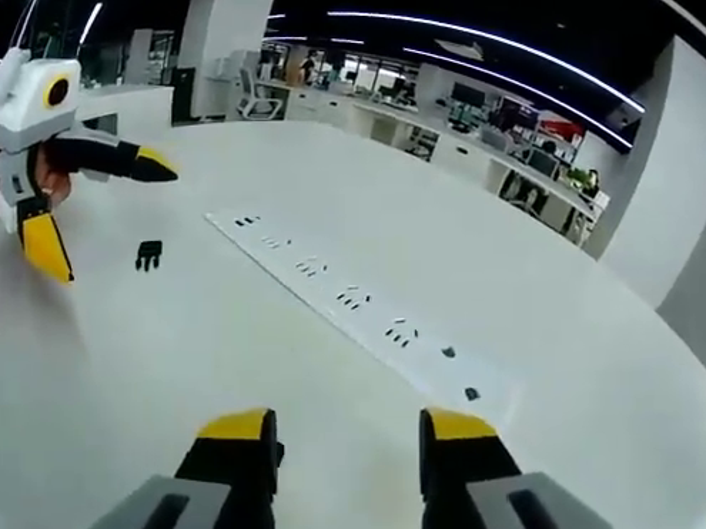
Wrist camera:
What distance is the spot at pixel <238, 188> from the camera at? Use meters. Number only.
0.318
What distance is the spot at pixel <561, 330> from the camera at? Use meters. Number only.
0.248
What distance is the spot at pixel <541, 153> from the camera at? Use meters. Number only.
2.993
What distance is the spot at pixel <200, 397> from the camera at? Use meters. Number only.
0.122
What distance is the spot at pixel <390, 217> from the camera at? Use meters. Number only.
0.347
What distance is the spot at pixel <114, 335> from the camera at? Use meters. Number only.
0.130
